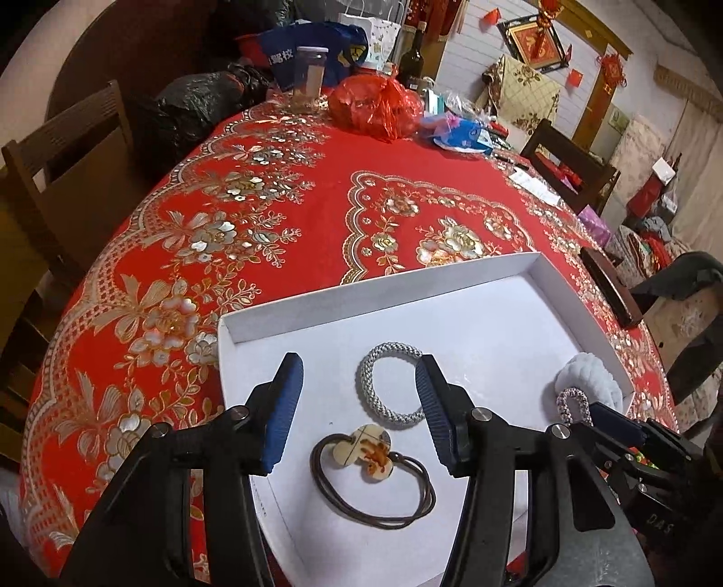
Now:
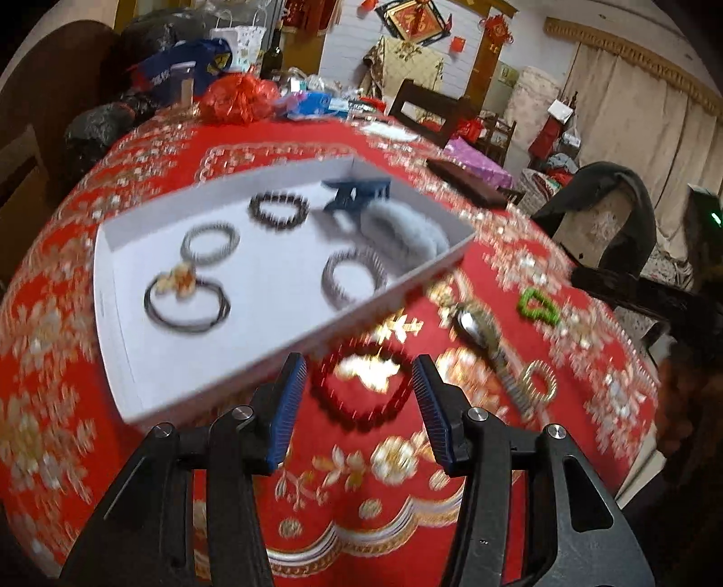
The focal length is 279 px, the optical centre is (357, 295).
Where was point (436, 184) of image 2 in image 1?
[591, 288]
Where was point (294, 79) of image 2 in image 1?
[432, 92]
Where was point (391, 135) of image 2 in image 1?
[539, 193]
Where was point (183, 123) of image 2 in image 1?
[307, 116]
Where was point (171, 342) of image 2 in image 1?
[357, 535]
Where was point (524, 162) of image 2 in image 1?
[621, 217]
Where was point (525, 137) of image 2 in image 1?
[626, 190]
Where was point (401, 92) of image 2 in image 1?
[536, 133]
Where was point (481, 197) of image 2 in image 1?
[627, 315]
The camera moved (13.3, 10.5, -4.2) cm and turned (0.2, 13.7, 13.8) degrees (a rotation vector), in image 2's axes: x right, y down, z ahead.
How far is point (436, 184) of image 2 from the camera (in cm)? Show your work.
Match in image 1: (591, 288)
Lens distortion: too large to triangulate
Depth by eye ≈ 44.3 cm
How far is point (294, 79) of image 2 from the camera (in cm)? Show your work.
Match in image 1: (432, 92)
Lens distortion: too large to triangulate
Depth by eye ≈ 75.6 cm
